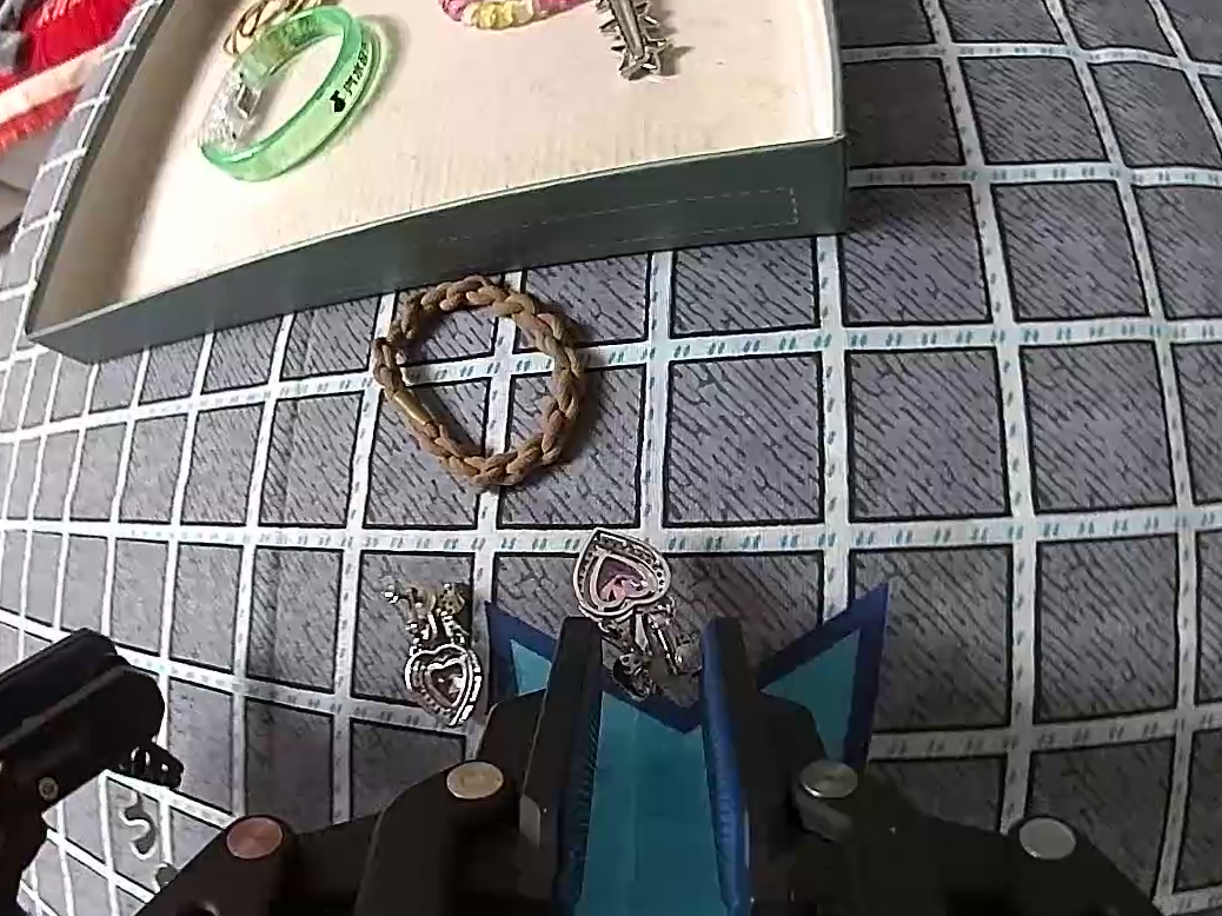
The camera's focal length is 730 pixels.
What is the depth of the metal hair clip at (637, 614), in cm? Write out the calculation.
Physical size ≈ 3.7 cm
Opposite edges: (598, 530), (670, 686)
Size in the image = √((670 − 598)² + (686 − 530)²) = 172 px
Depth = focal length × physical size / size in the image = 730 × 3.7 / 172 = 15.7 cm
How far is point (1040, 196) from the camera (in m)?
0.148
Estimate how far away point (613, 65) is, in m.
0.186
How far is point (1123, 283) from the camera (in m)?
0.137
